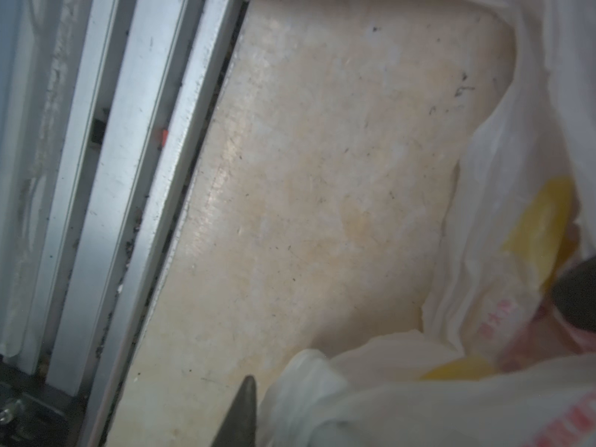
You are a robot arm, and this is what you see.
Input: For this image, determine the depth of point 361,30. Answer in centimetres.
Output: I'd estimate 10.9 cm.
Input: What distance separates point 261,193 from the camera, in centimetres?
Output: Roughly 12.3 cm.
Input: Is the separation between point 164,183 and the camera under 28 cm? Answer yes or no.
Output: Yes
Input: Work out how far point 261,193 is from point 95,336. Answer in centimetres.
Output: I'd say 13.1 cm.
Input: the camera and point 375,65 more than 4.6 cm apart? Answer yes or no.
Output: Yes
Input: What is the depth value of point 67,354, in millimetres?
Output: I'd say 144 mm.
